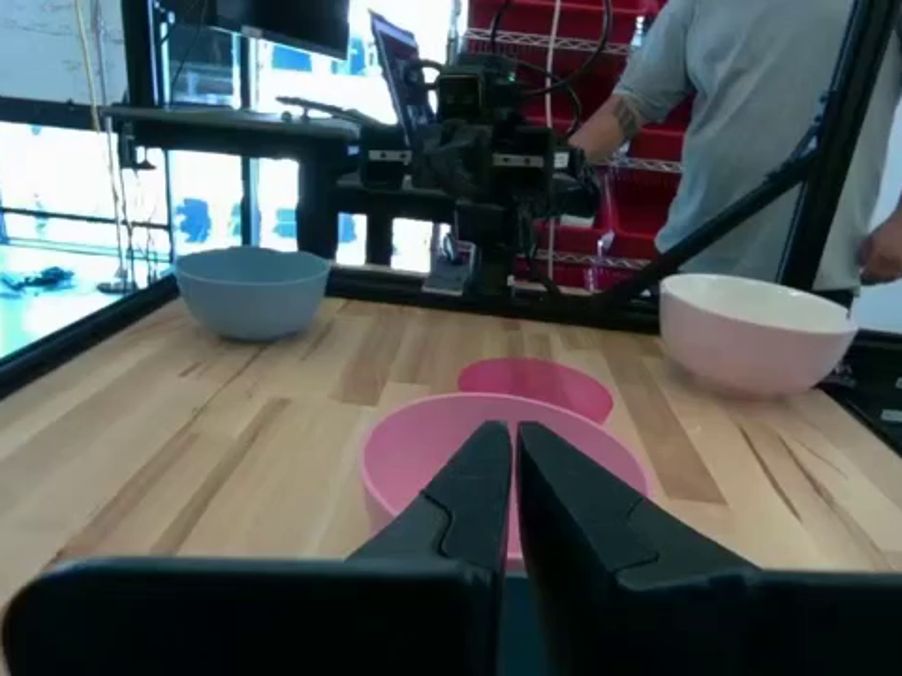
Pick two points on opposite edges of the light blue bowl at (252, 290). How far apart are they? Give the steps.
Actual span ≈ 13.2 cm
Edge pixels: (179, 287), (321, 301)
Span in pixels = √((321 - 179)² + (301 - 287)²) = 143 px
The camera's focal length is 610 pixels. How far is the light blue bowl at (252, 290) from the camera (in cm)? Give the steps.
Distance from the camera = focal length × actual span / span in pixels = 610 × 13.2 / 143 = 56.3 cm
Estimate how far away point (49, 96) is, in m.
2.745
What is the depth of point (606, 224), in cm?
215.3
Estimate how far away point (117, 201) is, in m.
3.026
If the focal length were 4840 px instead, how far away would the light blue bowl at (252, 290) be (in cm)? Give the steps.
Distance from the camera = focal length × actual span / span in pixels = 4840 × 13.2 / 143 = 446.8 cm
